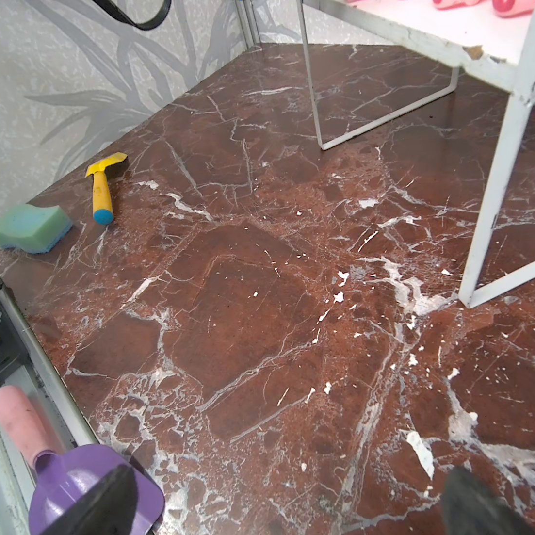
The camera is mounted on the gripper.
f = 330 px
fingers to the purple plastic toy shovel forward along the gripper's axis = 9.7 centimeters
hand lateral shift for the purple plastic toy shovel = left 15.1 centimeters
